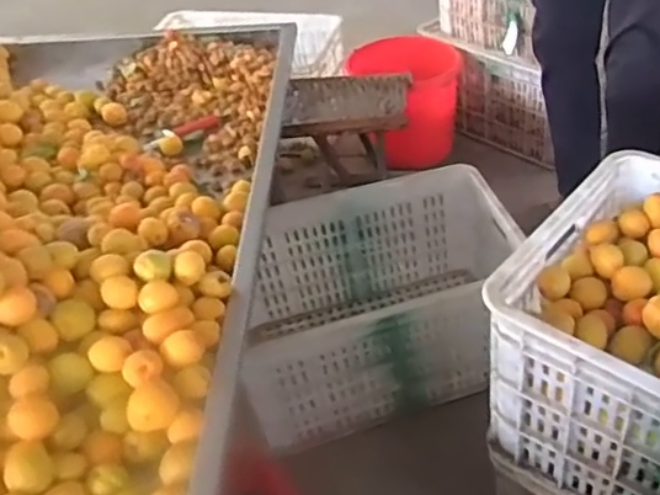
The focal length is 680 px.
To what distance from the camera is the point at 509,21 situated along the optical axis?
5.585ft

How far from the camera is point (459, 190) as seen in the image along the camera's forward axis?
1398 mm

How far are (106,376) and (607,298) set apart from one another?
1.853ft

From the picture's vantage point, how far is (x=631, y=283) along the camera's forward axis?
732 millimetres

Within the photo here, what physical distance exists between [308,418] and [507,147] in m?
1.077

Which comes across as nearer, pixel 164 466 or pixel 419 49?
pixel 164 466

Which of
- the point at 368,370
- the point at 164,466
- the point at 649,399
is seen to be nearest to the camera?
the point at 649,399

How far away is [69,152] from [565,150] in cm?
99.0

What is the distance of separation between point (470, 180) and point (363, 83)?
0.499m

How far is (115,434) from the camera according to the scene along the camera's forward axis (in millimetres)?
785

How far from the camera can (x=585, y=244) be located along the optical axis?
0.815m

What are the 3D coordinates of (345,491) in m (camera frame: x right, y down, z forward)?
(0.033, 0.416, 1.177)

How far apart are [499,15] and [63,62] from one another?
3.340ft

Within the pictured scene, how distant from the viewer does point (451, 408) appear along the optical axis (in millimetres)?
1259

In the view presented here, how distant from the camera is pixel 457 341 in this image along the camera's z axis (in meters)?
1.174

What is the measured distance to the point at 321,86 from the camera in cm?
173.4

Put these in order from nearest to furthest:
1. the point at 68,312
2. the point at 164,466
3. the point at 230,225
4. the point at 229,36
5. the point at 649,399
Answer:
the point at 649,399
the point at 164,466
the point at 68,312
the point at 230,225
the point at 229,36

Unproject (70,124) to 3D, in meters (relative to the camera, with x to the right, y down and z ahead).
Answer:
(-0.453, -0.223, 1.386)

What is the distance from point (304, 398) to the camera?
118.0 centimetres

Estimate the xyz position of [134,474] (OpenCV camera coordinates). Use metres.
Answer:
(-0.192, 0.235, 0.763)

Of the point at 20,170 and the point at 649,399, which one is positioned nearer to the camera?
the point at 649,399

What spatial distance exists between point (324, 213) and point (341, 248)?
3.65 inches

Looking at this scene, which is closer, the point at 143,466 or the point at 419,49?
the point at 143,466
